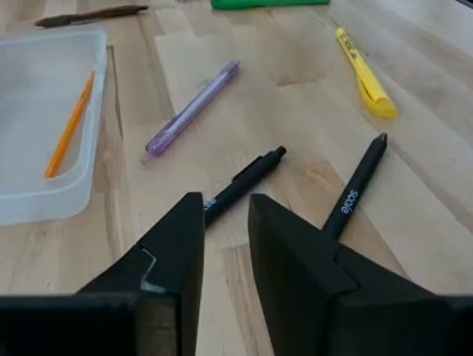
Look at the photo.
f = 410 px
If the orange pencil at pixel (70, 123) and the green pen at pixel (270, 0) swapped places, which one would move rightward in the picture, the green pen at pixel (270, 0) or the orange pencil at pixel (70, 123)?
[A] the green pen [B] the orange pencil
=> B
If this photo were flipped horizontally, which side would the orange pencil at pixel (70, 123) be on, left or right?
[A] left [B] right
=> B
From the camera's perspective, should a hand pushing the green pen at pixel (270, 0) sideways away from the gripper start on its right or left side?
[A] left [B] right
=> A
